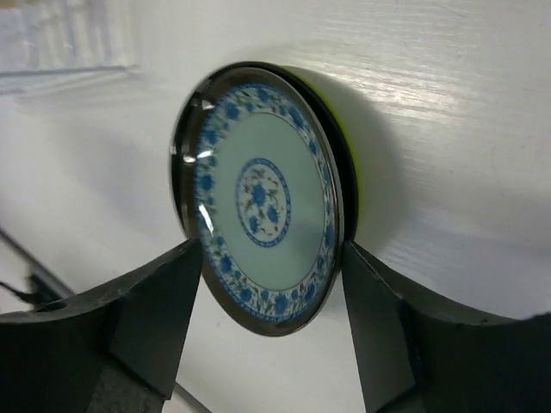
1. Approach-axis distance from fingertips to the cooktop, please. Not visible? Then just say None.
None
